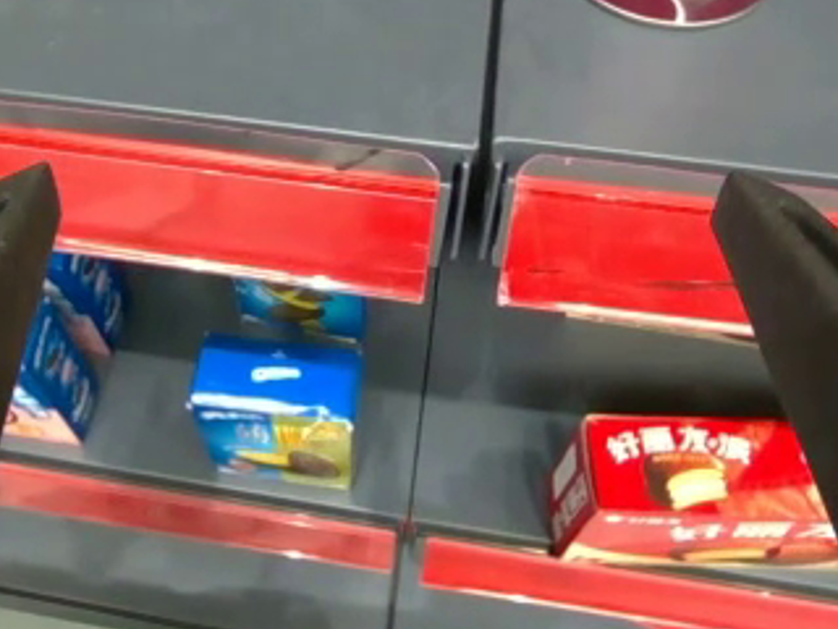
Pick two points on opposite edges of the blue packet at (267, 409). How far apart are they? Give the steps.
True size ≈ 10.1 cm
Edge pixels: (189, 402), (355, 418)
Size in pixels = √((355 − 189)² + (418 − 402)²) = 167 px
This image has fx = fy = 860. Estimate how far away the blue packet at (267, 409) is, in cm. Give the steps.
Depth = focal length × true size / size in pixels = 860 × 10.1 / 167 = 52.0 cm
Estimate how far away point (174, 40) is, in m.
0.268
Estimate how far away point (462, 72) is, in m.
0.256
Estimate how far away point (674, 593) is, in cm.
58.6
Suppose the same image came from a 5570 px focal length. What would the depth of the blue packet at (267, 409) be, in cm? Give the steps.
Depth = focal length × true size / size in pixels = 5570 × 10.1 / 167 = 336.9 cm
